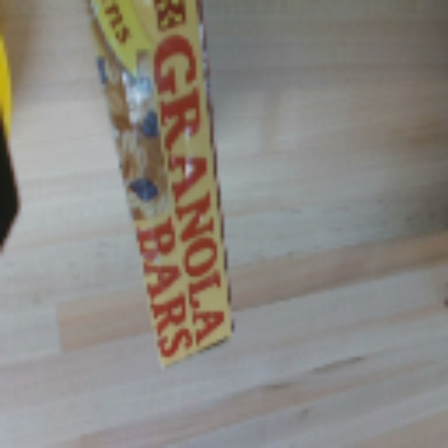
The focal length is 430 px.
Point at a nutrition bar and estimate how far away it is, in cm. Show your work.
Pixel: (173, 183)
Edge pixels: (124, 182), (214, 171)
Span in pixels = sqrt((214 - 124)**2 + (182 - 171)**2) = 91 px
Physical span ~ 3.3 cm
Depth = focal length * physical span / span in pixels = 430 * 3.3 / 91 = 15.6 cm
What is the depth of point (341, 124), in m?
0.323
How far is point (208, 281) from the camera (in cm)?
18.1
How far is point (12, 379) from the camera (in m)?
0.328
